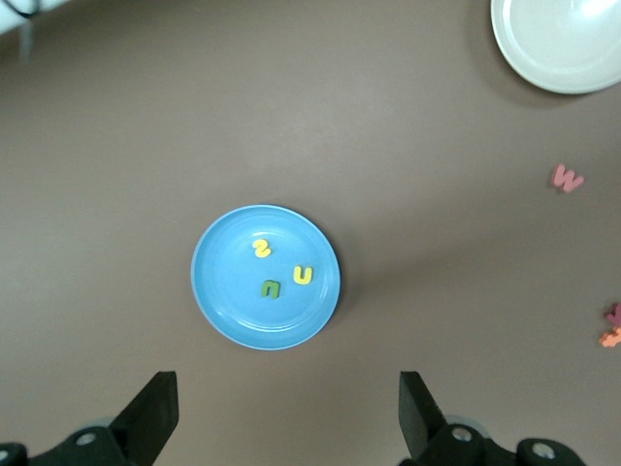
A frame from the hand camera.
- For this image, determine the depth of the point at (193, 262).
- Looks like 19.4 in.
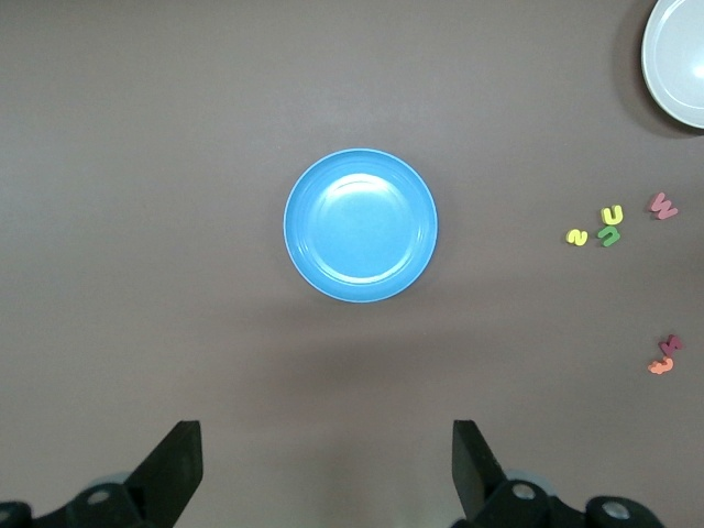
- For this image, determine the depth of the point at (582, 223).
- Looks like 22.2 in.
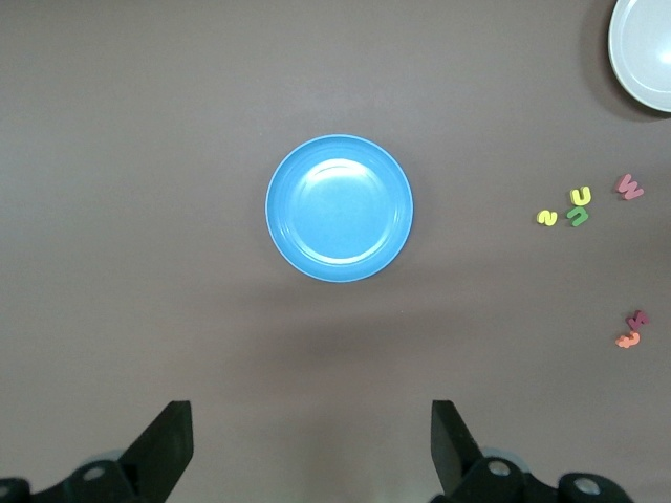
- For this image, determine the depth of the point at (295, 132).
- Looks like 21.7 in.
